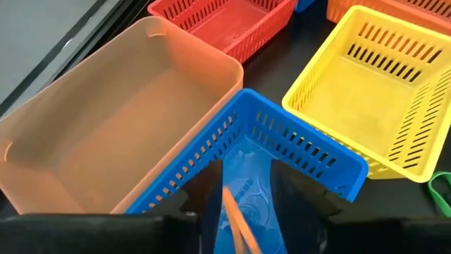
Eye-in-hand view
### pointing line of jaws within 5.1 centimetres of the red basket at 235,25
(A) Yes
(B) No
(B)

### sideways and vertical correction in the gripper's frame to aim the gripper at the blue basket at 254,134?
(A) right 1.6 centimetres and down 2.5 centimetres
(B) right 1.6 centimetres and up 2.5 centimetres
(A)

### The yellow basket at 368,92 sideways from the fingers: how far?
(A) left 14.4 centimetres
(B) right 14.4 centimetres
(B)

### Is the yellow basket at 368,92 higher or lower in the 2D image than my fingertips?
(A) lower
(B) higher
(B)

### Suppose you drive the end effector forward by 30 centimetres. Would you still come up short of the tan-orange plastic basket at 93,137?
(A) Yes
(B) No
(B)

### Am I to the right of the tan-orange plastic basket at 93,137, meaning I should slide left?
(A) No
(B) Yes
(B)

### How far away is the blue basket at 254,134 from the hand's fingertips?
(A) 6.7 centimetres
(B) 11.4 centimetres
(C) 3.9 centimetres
(B)

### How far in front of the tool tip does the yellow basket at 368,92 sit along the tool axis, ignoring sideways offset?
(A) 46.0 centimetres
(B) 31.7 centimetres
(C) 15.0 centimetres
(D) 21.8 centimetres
(C)

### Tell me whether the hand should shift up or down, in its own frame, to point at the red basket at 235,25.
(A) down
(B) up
(B)

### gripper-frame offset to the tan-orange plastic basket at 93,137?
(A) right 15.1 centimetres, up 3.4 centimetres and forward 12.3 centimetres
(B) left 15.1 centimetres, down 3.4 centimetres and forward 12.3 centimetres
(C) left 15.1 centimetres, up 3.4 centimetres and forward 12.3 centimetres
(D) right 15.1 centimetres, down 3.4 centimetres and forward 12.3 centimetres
(B)

